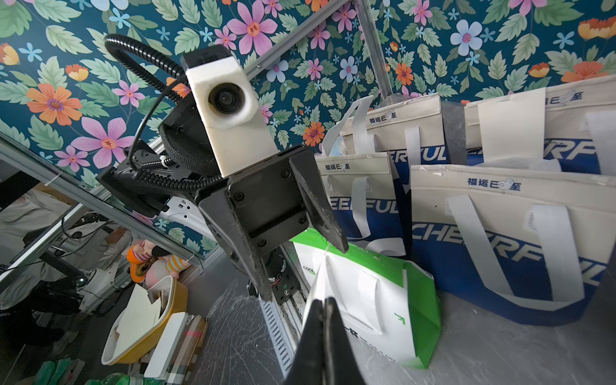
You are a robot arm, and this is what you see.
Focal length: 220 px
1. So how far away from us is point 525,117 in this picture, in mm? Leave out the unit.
294
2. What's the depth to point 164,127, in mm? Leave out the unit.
207
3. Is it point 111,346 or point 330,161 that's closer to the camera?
point 330,161
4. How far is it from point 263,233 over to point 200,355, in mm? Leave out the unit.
629
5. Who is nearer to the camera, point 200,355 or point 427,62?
point 200,355
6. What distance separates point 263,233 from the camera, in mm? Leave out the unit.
187
